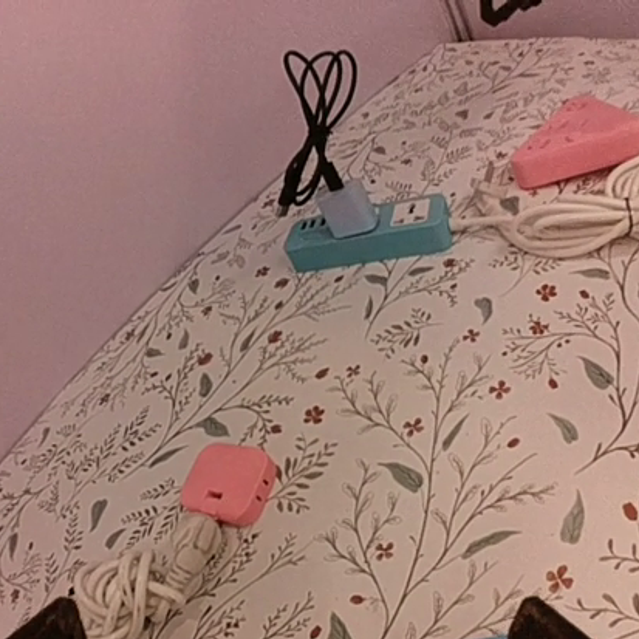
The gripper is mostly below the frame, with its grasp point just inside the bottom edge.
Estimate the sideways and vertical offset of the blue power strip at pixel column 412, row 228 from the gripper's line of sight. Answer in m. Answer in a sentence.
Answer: Shift it 0.099m to the right and 0.009m up.
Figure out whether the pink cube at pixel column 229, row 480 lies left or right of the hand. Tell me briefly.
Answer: Left, as far as I can tell.
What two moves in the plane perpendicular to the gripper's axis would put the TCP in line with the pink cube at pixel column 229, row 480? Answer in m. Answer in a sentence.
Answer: Shift 0.047m to the left and 0.139m down.
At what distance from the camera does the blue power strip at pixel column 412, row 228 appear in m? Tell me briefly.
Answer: About 0.436m.
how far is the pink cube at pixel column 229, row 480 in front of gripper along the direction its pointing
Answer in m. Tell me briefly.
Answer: About 0.232m.
